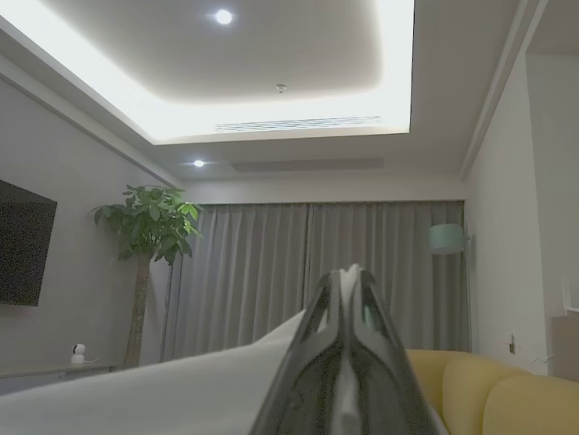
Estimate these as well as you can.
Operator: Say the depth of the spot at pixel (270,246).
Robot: ~3.90 meters.
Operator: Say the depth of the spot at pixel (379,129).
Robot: ~3.04 meters.
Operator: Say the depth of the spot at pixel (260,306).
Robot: ~3.75 meters.
